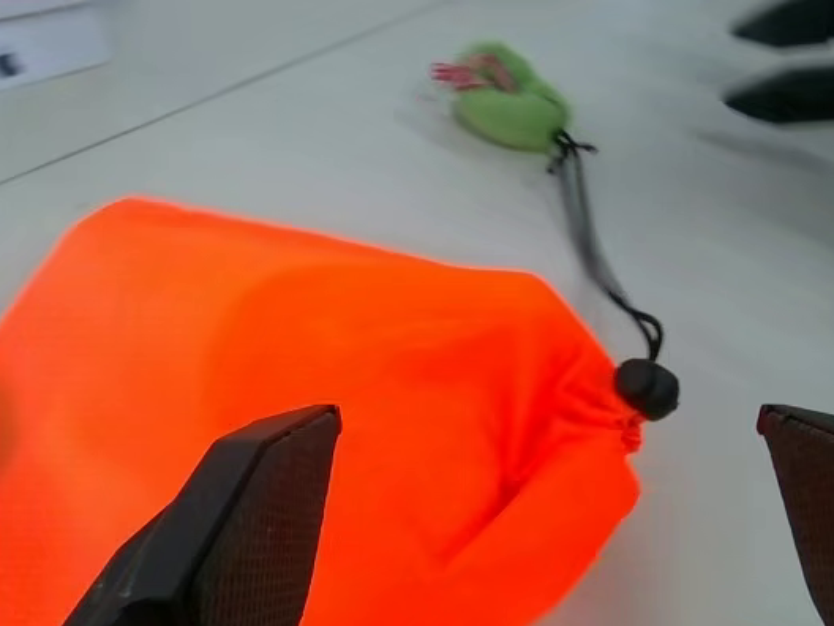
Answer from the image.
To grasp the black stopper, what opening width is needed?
1.7 centimetres
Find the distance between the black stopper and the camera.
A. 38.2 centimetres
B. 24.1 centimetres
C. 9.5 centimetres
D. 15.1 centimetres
D.
